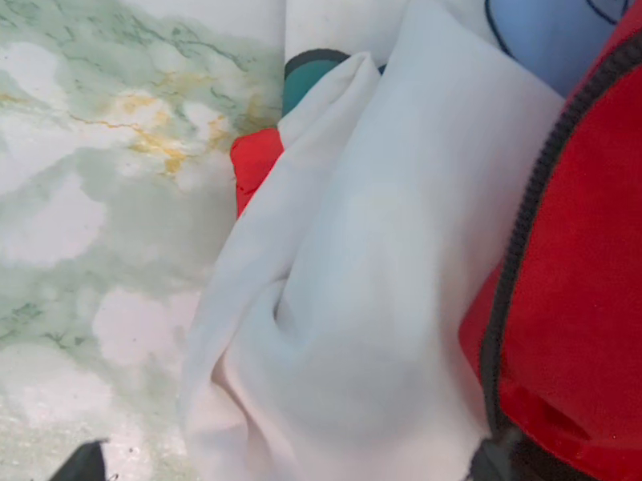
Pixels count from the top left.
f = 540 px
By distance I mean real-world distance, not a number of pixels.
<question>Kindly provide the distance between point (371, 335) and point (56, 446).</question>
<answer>0.141 m.</answer>
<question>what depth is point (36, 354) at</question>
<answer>0.190 m.</answer>
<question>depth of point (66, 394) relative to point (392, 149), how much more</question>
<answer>0.075 m.</answer>
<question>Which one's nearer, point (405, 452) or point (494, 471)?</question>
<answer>Point (494, 471).</answer>
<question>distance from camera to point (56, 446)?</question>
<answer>0.198 m.</answer>
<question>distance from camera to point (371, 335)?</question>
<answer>0.120 m.</answer>
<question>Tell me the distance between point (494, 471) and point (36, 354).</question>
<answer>0.164 m.</answer>
